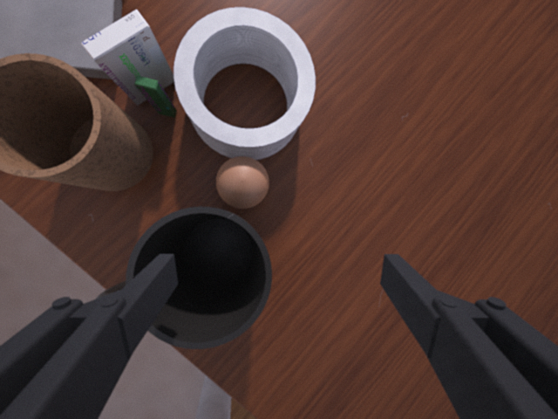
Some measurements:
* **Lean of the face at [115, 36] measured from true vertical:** 90 degrees
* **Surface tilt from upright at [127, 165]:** 0 degrees
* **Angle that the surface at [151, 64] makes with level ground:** 90 degrees
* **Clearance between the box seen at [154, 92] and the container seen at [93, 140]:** 1.8 centimeters
